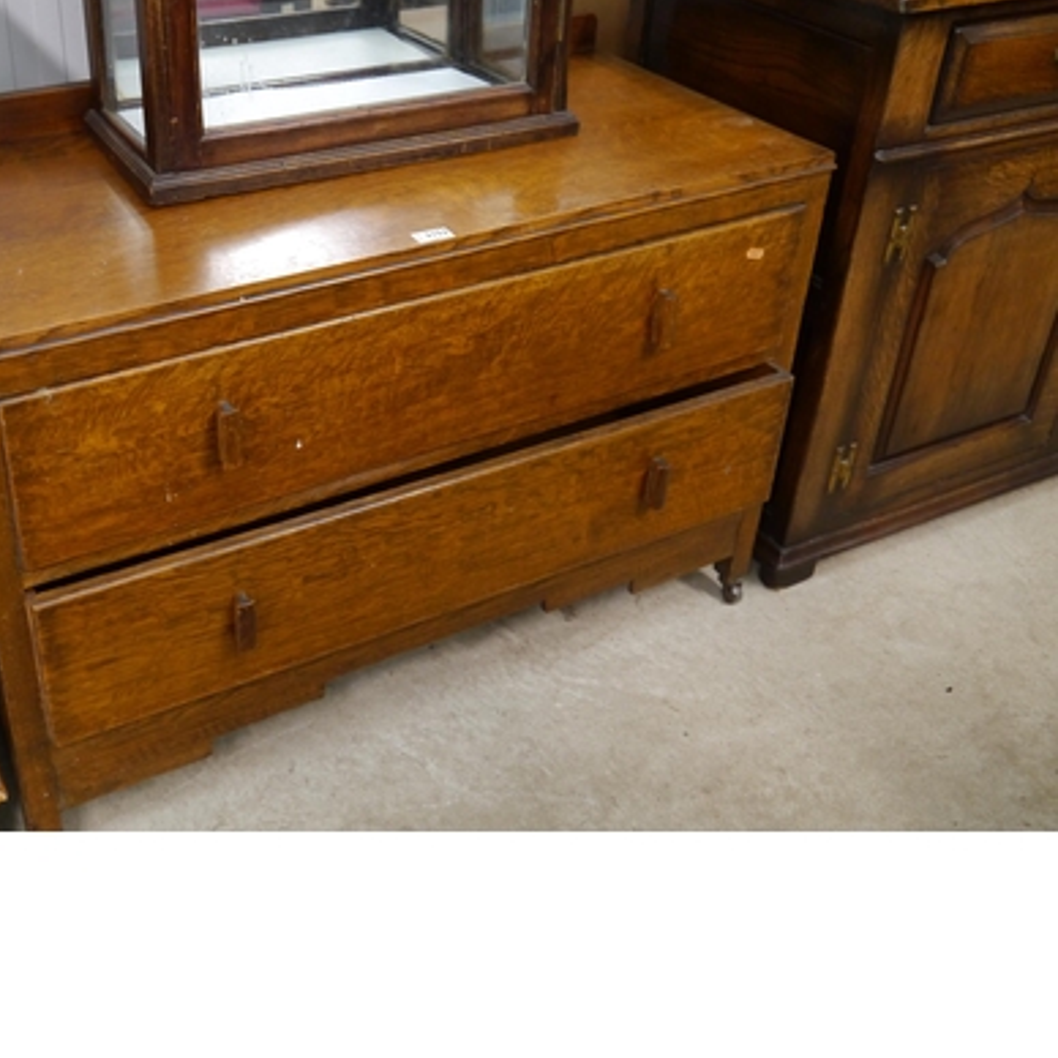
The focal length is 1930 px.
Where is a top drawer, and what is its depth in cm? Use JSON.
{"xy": [388, 394], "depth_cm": 213.9}
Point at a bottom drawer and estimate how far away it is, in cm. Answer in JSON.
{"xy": [399, 557], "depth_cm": 227.5}
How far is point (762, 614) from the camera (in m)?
2.656
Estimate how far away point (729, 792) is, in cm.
236.2
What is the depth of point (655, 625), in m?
2.629
